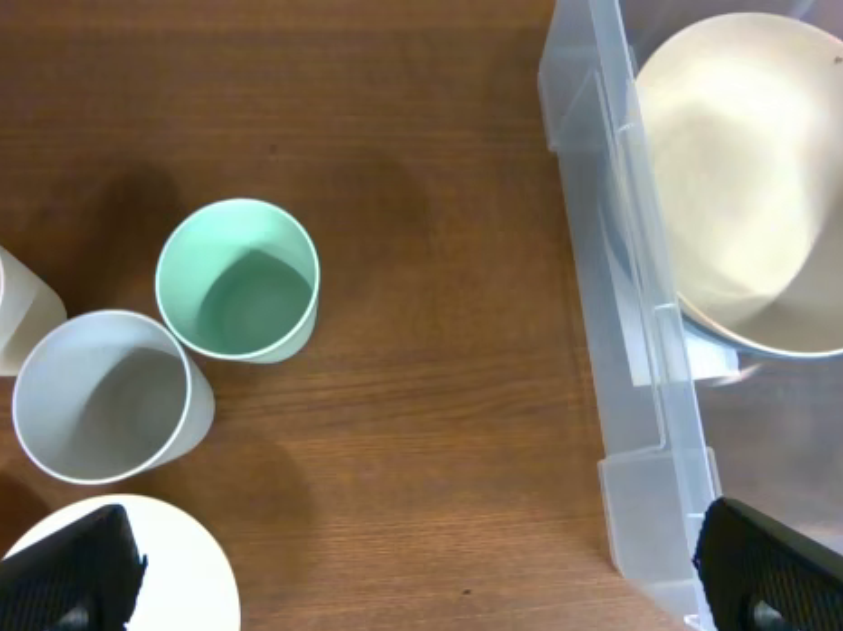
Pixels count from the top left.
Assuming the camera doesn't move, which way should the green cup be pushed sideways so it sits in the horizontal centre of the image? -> Right
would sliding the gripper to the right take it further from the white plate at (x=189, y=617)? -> Yes
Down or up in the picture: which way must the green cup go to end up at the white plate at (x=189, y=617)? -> Down
